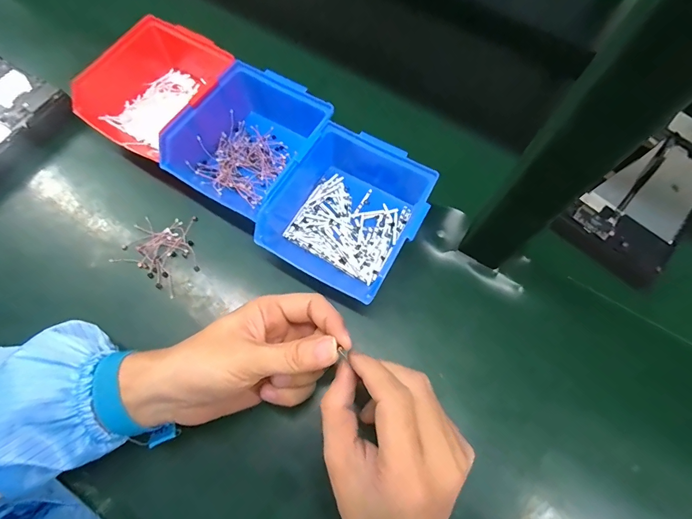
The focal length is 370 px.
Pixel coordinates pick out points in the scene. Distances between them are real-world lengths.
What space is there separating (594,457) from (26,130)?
25.19 inches

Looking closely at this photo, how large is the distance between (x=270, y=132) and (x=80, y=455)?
1.105 feet

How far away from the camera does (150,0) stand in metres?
0.66

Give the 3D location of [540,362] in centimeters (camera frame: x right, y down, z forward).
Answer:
(18.2, 9.7, 34.8)

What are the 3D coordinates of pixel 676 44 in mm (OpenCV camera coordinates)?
(140, -91, 157)

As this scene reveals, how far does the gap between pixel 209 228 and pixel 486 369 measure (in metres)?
0.31

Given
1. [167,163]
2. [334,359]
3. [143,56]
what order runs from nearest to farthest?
[334,359]
[167,163]
[143,56]

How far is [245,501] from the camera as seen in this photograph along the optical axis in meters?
0.30

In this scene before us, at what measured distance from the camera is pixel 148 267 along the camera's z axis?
14.31 inches

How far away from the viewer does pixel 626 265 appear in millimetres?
367

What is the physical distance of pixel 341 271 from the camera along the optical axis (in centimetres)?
36.4

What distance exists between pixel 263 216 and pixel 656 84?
0.27m

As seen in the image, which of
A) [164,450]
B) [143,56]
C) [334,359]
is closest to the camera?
[334,359]

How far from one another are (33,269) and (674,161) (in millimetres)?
705

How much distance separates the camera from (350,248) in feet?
1.23

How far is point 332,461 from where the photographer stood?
22.4cm

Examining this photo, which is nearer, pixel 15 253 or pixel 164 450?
pixel 164 450

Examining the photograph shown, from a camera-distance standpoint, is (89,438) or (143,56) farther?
(143,56)

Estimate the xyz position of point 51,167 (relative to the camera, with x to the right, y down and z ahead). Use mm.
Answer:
(-319, -100, 402)

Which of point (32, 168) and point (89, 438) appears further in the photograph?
point (32, 168)

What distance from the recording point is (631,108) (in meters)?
0.19

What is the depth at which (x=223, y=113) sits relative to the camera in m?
0.39

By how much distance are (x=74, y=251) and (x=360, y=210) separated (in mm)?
295
